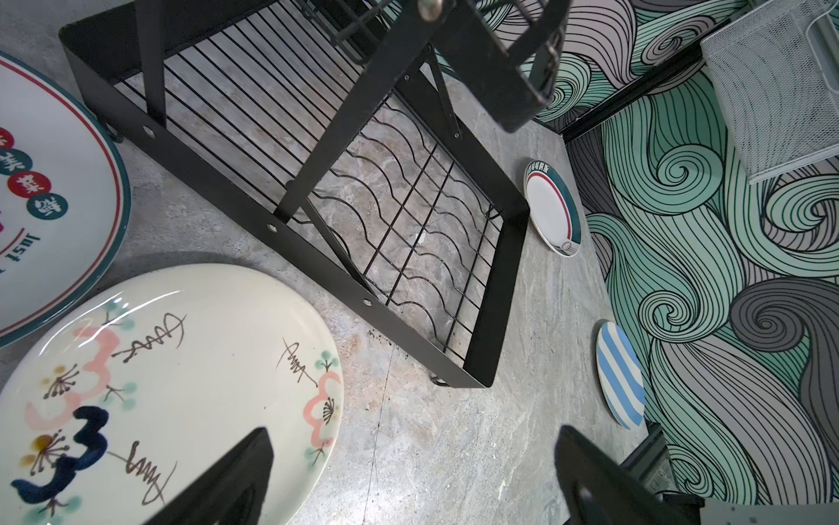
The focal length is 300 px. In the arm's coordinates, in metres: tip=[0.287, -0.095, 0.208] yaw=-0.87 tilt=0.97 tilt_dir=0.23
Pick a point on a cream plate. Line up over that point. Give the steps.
Cream plate: pixel (196, 354)
Where the gripper would land: (281, 410)
Offset right in the picture ≈ -0.066 m
Offset up in the picture ≈ 0.039 m
Picture right, in the arm's axes = (cos(yaw), sin(yaw)) = (cos(-0.87), sin(-0.87)) = (0.645, -0.764)
Picture up, in the arm's axes = (-sin(yaw), cos(yaw)) = (0.764, 0.645)
Move = offset right * picture right + offset up * picture up = -0.066 * (0.645, -0.764) + 0.039 * (0.764, 0.645) = (-0.013, 0.076) m
New position = tip + move = (0.287, -0.095) + (-0.013, 0.076) = (0.274, -0.019) m
Distance to move = sqrt((-0.013)^2 + 0.076^2) = 0.077 m
Lined up before moving (within 0.02 m)? 0.077 >= 0.02, so no
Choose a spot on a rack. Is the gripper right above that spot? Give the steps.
Rack: pixel (336, 155)
Where the gripper would land: (281, 410)
Offset right in the picture ≈ -0.021 m, after correcting for the viewing angle (in raw pixels, the point is right of the landing spot)
Offset up in the picture ≈ 0.124 m
Picture right, in the arm's axes = (cos(yaw), sin(yaw)) = (cos(-0.87), sin(-0.87)) = (0.645, -0.764)
Picture up, in the arm's axes = (-sin(yaw), cos(yaw)) = (0.764, 0.645)
Move = offset right * picture right + offset up * picture up = -0.021 * (0.645, -0.764) + 0.124 * (0.764, 0.645) = (0.081, 0.096) m
New position = tip + move = (0.287, -0.095) + (0.081, 0.096) = (0.368, 0.001) m
Distance to move = sqrt(0.081^2 + 0.096^2) = 0.126 m
Lined up (within 0.02 m)? 0.126 >= 0.02, so no
